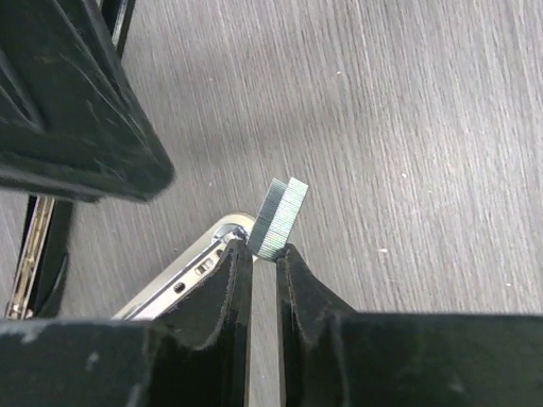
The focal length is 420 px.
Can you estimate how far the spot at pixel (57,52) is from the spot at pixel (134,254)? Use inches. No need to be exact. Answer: 9
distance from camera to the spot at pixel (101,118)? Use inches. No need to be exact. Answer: 4
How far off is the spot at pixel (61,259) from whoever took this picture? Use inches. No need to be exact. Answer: 12
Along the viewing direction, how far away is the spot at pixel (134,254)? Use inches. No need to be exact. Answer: 12
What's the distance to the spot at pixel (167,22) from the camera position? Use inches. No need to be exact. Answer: 11
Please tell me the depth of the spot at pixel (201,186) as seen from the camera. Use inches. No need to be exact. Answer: 11
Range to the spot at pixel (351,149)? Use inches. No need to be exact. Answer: 10
